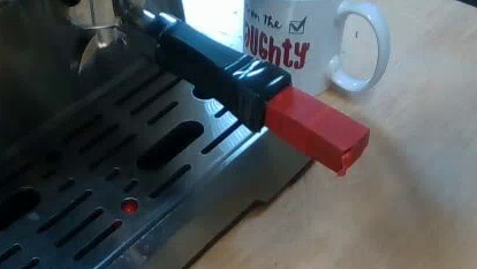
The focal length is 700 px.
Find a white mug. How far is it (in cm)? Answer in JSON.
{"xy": [300, 7], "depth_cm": 50.8}
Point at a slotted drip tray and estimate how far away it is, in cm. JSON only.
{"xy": [17, 240], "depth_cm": 39.9}
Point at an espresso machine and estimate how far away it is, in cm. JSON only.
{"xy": [36, 163], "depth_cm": 44.3}
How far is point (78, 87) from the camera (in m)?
0.472
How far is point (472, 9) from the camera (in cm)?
66.3
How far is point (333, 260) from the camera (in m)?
0.461
